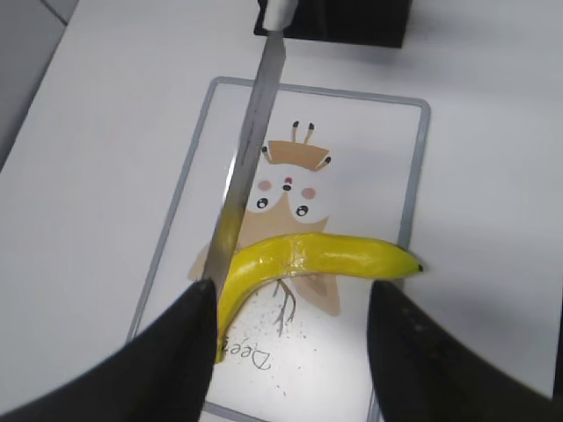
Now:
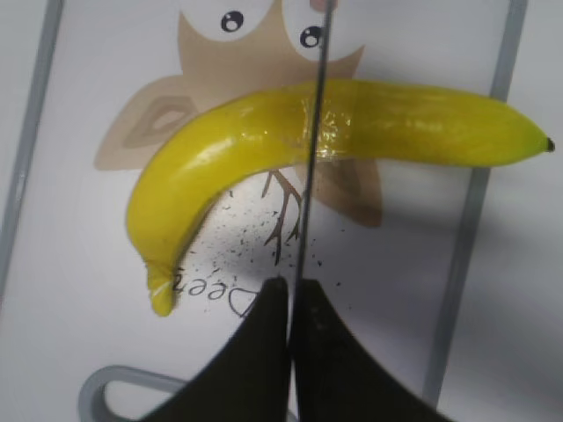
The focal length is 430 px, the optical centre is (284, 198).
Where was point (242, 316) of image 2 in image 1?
[259, 368]
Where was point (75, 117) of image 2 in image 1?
[180, 251]
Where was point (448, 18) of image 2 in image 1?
[372, 201]
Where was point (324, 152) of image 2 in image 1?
[300, 269]
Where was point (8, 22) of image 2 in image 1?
[154, 204]
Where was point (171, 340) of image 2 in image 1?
[218, 382]
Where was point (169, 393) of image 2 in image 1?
[213, 417]
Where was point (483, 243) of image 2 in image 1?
hidden
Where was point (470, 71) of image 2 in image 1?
[385, 229]
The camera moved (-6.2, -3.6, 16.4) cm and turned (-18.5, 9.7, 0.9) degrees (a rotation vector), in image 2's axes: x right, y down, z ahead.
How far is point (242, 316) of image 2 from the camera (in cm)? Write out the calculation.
Same point in image 1: (259, 368)
Lens distortion: small
With the camera's turn undone = (259, 368) rotated by (18.5, -9.7, -0.9) degrees = (190, 224)
Parallax in y = 224 − 316 = -92 px
Pixels from centre = 224 − 198 = 26 px
Depth = (focal length × move down − pixels from centre × move ahead) / parallax = (430 × (-3.6) − 26 × 16.4) / (-92) = (-1548 − 426.4) / (-92) = -1974.4 / (-92) = 21.5 cm
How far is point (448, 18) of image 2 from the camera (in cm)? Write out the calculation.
Same point in image 1: (372, 201)
Lens distortion: small
With the camera's turn undone = (372, 201) rotated by (18.5, -9.7, -0.9) degrees = (299, 58)
Parallax in x = 299 − 448 = -149 px
Pixels from centre = 299 − 284 = 15 px
Depth = (focal length × move right − pixels from centre × move ahead) / parallax = (430 × (-6.2) − 15 × 16.4) / (-149) = (-2666 − 246) / (-149) = -2912 / (-149) = 19.5 cm
